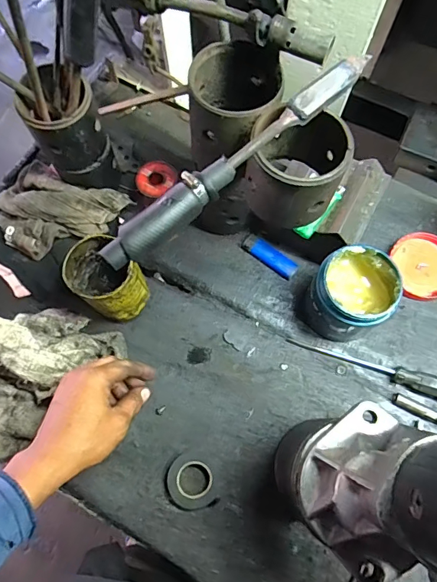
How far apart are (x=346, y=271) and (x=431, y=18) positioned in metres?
2.05

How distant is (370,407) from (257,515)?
207 millimetres

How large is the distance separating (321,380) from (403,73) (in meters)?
2.17

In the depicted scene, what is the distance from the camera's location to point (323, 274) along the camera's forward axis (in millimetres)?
473

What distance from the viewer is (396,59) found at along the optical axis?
6.966ft

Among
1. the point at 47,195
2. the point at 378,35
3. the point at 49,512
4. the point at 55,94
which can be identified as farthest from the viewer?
the point at 49,512

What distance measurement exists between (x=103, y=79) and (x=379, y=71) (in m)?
1.98

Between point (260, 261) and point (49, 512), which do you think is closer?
point (260, 261)

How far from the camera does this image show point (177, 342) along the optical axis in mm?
553

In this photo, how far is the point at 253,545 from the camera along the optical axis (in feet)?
1.56

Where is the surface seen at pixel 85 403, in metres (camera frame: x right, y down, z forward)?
(-0.126, 0.107, 0.406)

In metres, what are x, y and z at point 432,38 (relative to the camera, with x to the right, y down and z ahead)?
(0.994, -1.175, 1.990)

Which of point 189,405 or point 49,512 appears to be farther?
point 49,512

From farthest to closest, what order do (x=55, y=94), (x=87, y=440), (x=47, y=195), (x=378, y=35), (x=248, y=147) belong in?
(x=378, y=35) > (x=47, y=195) > (x=55, y=94) > (x=87, y=440) > (x=248, y=147)

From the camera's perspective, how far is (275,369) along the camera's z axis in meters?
0.54

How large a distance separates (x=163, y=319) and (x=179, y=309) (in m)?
0.02

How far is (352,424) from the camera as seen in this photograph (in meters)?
0.37

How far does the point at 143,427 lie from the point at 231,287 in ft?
0.68

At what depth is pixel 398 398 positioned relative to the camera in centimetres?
51.9

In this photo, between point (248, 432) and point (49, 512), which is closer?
point (248, 432)

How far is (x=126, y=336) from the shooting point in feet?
1.82

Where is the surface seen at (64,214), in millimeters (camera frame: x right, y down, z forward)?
(-199, -99, 552)

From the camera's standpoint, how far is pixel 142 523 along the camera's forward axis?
0.48m
